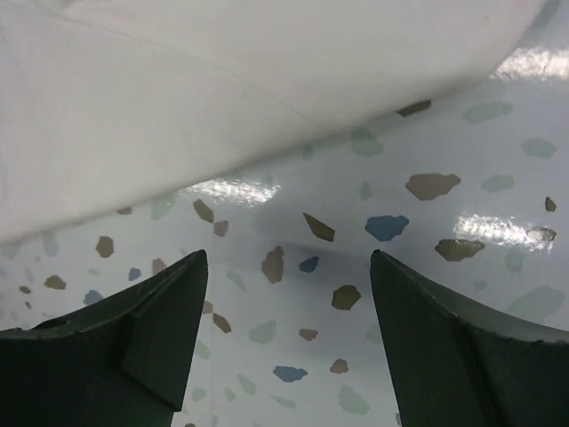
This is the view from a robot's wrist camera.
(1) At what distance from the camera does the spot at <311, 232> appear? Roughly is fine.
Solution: 168 millimeters
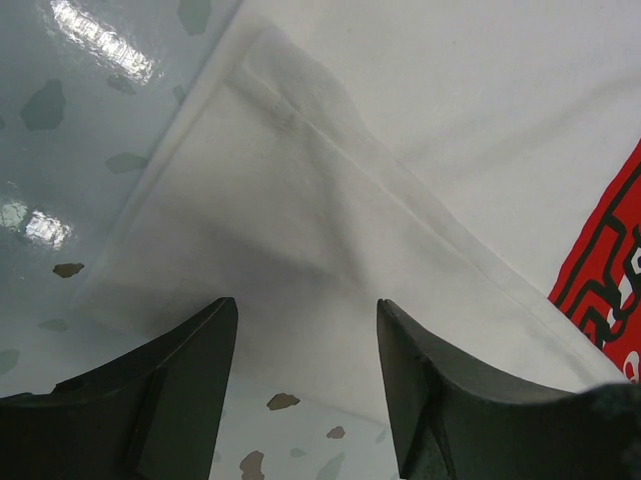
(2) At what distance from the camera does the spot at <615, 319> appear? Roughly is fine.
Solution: 267 millimeters
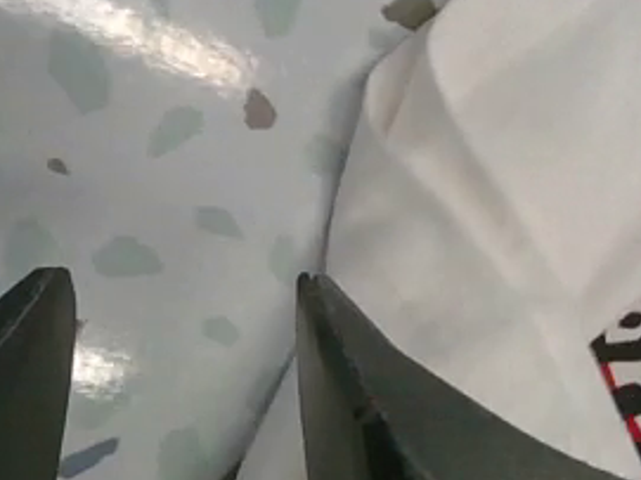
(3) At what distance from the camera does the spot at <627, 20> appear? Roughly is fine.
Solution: 263 millimeters
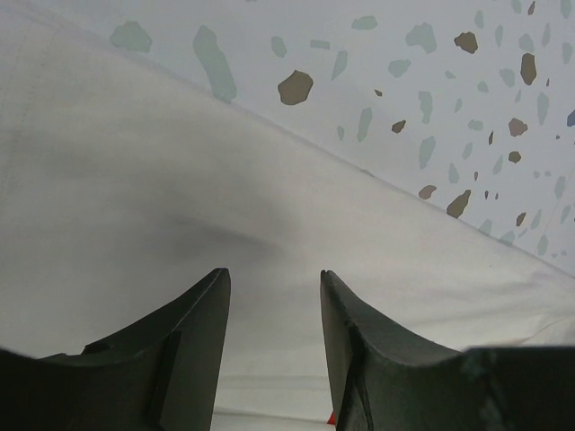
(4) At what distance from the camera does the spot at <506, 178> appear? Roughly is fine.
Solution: 249 millimeters
